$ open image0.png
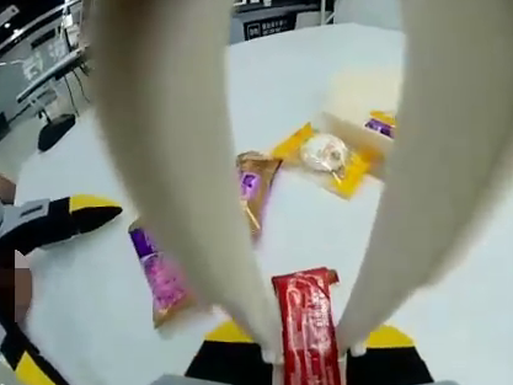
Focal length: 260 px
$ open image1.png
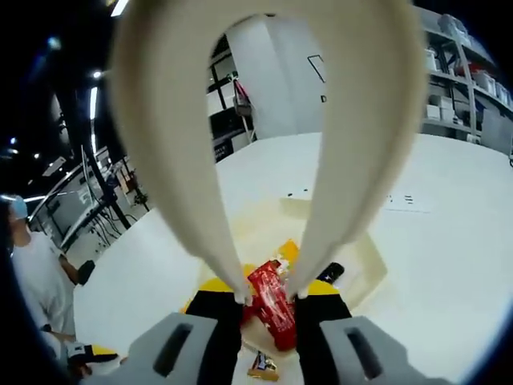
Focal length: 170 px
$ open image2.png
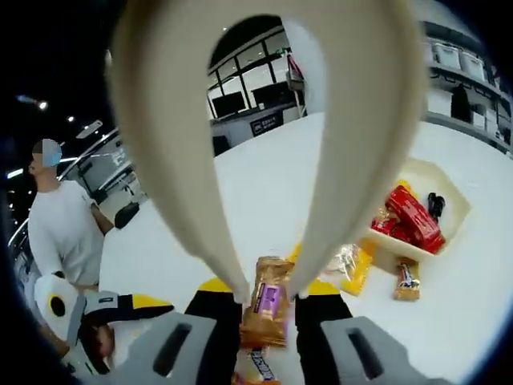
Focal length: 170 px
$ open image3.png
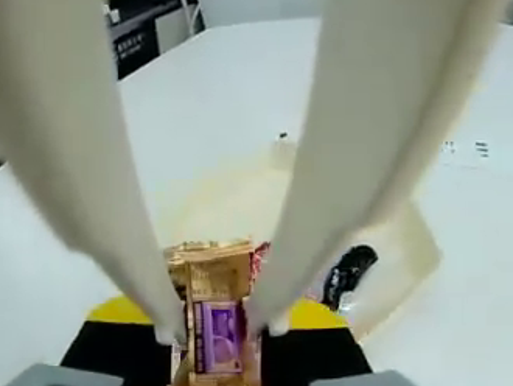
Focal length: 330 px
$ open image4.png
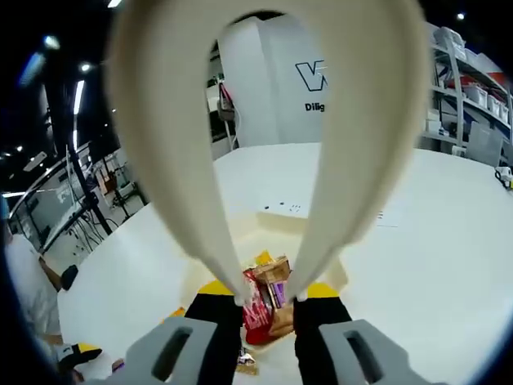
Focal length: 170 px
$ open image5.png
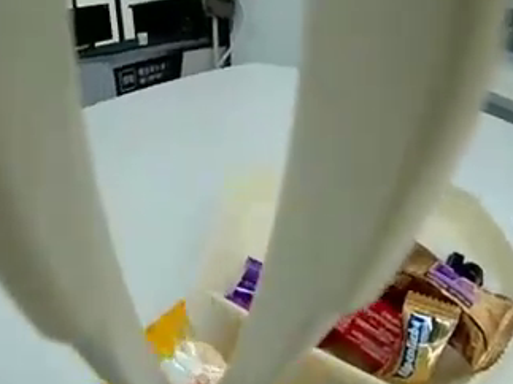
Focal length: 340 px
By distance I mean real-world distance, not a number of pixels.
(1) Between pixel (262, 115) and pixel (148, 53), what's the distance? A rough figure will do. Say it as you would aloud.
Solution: One hundred seventy-six centimetres
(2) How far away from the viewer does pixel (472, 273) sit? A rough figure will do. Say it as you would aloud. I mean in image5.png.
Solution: Fifteen centimetres
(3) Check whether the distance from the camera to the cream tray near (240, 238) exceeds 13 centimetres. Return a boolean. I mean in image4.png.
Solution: True
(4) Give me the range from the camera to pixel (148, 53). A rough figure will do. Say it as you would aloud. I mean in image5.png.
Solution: One hundred ninety-two centimetres
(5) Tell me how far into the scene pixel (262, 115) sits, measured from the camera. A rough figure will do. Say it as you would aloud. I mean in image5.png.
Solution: Forty-nine centimetres
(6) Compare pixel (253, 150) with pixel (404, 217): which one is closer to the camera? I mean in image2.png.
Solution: Pixel (404, 217)
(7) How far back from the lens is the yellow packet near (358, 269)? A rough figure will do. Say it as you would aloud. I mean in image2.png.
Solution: Thirteen centimetres
